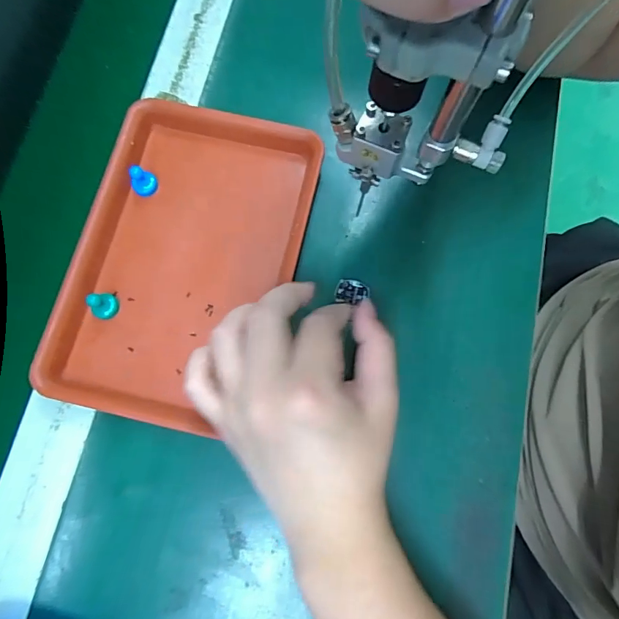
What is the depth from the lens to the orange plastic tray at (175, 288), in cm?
30.9
